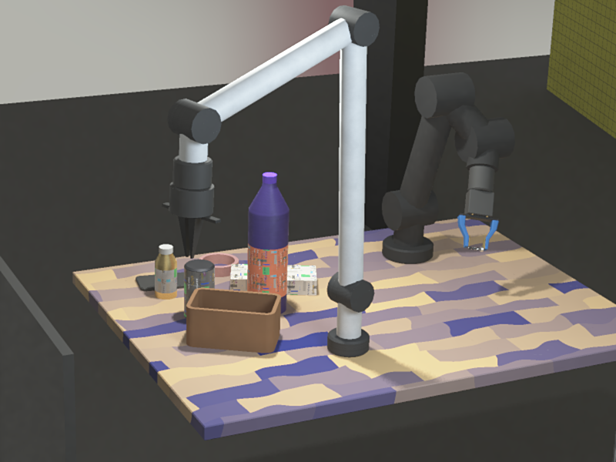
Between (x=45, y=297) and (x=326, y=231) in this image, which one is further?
(x=326, y=231)

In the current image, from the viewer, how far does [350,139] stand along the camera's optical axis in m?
2.978

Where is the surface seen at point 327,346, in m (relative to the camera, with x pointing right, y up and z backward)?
(0.041, -0.241, -3.162)

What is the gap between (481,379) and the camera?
3085 millimetres

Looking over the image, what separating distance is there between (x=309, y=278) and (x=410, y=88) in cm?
254.4

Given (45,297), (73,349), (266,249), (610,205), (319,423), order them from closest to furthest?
(266,249), (319,423), (73,349), (45,297), (610,205)

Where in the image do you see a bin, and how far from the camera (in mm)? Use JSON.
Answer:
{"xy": [233, 320], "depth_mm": 3127}

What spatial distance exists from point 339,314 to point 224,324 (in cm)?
23.7

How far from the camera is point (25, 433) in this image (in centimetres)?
297.8

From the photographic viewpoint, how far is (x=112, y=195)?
21.104 ft

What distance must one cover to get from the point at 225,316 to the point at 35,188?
352.0 cm

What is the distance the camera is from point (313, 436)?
4481 mm

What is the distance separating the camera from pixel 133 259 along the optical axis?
5756 millimetres

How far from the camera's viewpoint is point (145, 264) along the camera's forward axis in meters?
3.582

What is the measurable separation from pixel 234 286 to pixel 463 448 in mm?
1293

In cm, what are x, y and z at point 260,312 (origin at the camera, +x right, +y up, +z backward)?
(-10.1, -17.3, -323.0)

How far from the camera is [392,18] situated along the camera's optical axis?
5.756 metres

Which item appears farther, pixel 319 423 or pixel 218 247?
pixel 218 247
